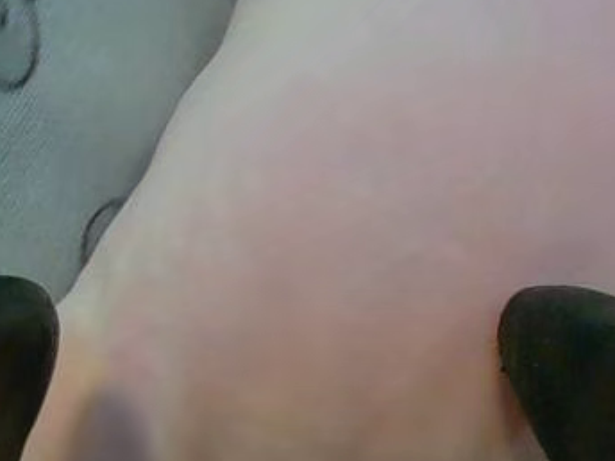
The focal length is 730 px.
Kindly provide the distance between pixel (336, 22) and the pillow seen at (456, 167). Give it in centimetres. 4.0 centimetres.
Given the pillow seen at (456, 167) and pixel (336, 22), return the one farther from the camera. Pixel (336, 22).
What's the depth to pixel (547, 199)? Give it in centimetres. 12.0 centimetres.
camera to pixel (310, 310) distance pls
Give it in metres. 0.120 metres.
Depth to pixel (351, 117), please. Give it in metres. 0.125 metres.
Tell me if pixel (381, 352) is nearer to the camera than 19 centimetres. Yep.
